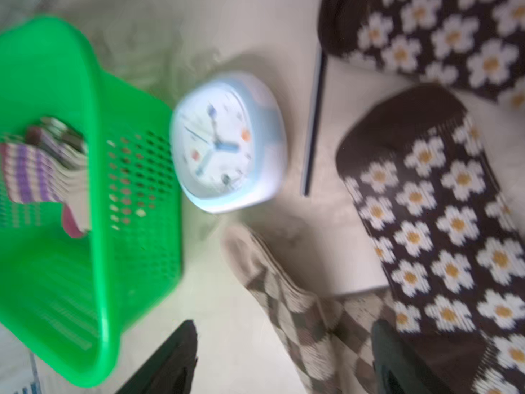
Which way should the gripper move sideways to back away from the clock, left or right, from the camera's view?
right

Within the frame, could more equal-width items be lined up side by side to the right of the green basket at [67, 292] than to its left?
yes

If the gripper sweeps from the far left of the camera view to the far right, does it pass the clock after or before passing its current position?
before

